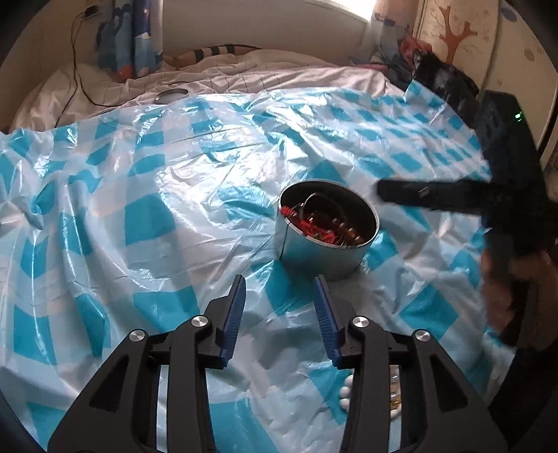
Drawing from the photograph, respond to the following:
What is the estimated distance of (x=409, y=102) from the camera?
25.70 inches

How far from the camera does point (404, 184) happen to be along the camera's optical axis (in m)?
0.13

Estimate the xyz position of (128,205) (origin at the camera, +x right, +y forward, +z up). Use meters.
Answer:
(-0.166, 0.198, 0.025)

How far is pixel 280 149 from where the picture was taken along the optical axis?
32.5 cm

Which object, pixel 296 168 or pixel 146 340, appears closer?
pixel 146 340

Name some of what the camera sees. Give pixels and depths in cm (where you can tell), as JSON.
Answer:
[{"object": "black cable", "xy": [75, 68]}, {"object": "blue-checked plastic sheet", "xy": [146, 194], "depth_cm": 20.6}, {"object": "round lid", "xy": [171, 94], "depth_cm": 47.6}, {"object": "red braided cord", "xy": [314, 228]}, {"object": "black bag", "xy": [439, 80]}]

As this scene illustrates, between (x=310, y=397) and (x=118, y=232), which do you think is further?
(x=118, y=232)

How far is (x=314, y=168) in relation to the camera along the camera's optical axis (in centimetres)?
30.0

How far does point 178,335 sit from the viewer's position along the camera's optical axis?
66 mm

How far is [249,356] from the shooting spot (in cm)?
14.1

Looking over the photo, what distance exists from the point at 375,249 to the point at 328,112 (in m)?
0.38

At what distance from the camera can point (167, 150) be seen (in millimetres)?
295

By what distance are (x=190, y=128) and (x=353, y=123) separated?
368 millimetres

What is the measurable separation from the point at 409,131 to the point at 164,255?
64.1 cm

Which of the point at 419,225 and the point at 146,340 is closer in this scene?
the point at 146,340

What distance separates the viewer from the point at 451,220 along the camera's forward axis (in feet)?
0.89

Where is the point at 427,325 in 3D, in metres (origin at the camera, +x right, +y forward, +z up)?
(0.153, 0.161, -0.100)

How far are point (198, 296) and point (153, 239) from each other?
72mm
